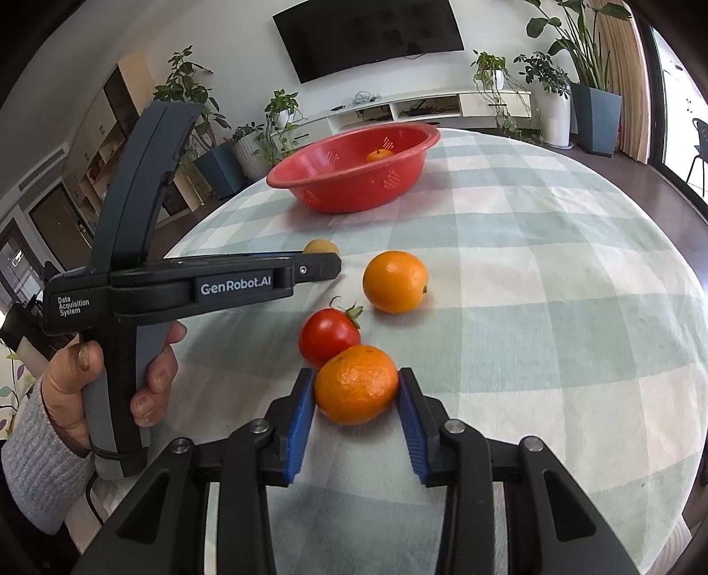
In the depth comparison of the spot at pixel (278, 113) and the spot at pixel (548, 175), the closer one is the spot at pixel (548, 175).
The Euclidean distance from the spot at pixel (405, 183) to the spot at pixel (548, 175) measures 0.18 meters.
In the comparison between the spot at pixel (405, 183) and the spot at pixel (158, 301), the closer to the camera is the spot at pixel (158, 301).
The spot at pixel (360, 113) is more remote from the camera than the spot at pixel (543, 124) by 0.58 meters.
